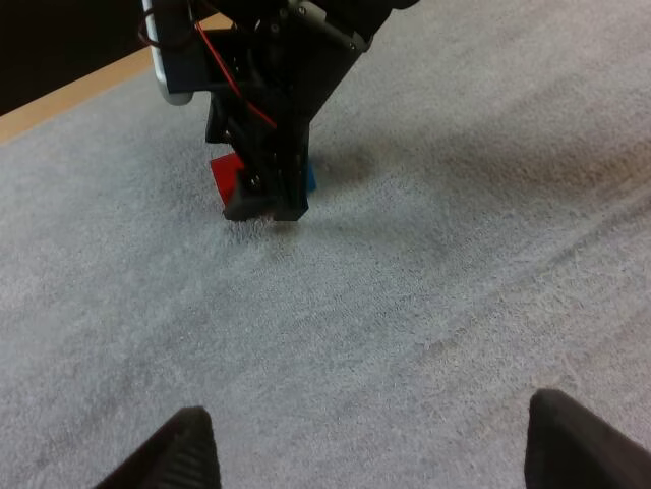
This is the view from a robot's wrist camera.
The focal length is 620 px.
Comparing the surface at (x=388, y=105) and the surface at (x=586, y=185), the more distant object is the surface at (x=388, y=105).
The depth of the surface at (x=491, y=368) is 42.2 cm.
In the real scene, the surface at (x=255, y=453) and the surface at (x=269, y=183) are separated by 18.4 cm, point to point.
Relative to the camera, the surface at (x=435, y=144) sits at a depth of 55.1 cm.
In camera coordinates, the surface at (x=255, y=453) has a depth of 40.8 cm.
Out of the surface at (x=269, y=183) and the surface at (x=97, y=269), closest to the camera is the surface at (x=269, y=183).
